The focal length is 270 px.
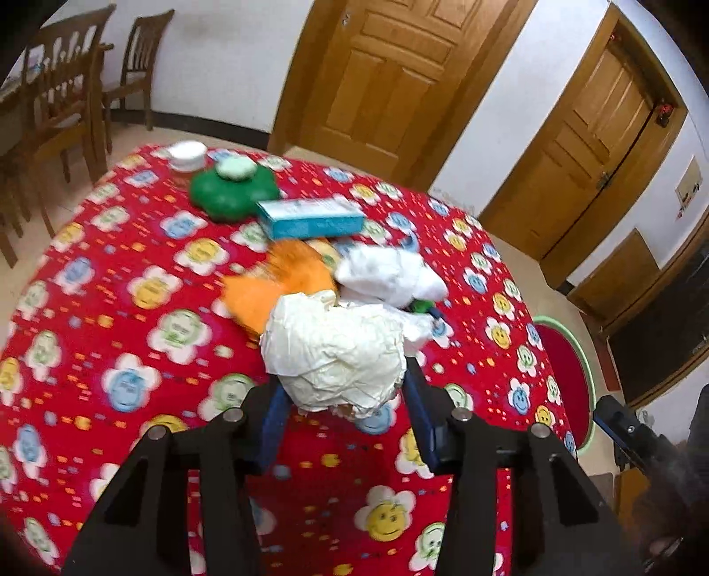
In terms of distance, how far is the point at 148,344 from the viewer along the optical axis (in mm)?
139

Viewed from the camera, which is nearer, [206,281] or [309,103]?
[206,281]

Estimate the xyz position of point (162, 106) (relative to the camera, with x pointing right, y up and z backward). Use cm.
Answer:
(-128.8, 127.6, -118.3)

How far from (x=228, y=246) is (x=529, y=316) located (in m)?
0.36

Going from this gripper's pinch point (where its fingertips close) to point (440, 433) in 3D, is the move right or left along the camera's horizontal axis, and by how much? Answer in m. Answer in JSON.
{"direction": "right", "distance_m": 0.026}

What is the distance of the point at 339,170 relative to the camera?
35.2 cm

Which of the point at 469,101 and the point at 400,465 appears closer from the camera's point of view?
the point at 400,465

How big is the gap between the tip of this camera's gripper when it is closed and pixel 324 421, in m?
0.05

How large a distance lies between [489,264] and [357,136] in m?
1.47

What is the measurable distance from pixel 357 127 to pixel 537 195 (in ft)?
4.30

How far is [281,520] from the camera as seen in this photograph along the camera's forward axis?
0.348 ft

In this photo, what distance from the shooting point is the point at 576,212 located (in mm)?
1486

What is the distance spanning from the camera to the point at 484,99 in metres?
0.99

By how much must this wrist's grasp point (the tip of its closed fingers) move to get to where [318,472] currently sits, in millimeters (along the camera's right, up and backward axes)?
(-19, -68, -1)

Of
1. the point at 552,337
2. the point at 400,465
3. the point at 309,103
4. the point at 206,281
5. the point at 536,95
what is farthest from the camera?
the point at 309,103

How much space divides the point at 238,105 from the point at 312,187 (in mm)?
1485

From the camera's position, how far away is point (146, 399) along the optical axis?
11.9 cm

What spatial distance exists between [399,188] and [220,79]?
5.101 feet

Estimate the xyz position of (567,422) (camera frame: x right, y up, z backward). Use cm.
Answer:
(24.9, -15.0, -21.2)

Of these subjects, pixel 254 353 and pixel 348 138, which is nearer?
pixel 254 353

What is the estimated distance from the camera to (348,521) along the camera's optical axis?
11.5 cm

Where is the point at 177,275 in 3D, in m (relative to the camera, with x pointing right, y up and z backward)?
(-0.132, 0.013, -0.177)

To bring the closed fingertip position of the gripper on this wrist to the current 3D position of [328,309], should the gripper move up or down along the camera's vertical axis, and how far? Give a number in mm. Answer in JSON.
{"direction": "up", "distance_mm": 29}

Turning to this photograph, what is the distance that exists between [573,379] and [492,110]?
4.294 feet

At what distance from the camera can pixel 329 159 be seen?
5.251ft

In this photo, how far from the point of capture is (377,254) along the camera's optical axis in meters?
0.19

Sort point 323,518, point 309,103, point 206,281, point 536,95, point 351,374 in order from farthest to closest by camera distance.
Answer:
point 309,103
point 536,95
point 206,281
point 323,518
point 351,374
